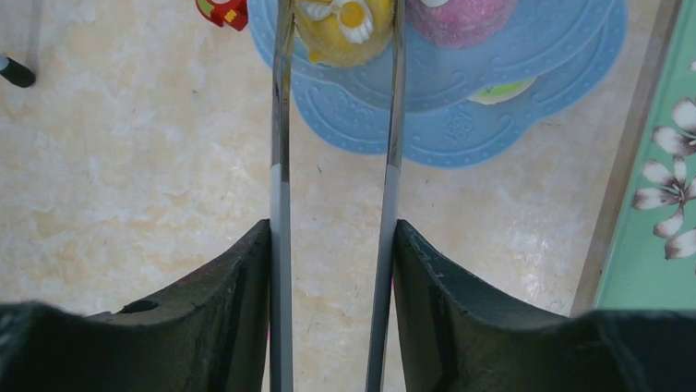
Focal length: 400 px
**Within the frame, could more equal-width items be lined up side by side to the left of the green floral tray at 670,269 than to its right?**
yes

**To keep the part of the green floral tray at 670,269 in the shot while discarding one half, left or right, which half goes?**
left

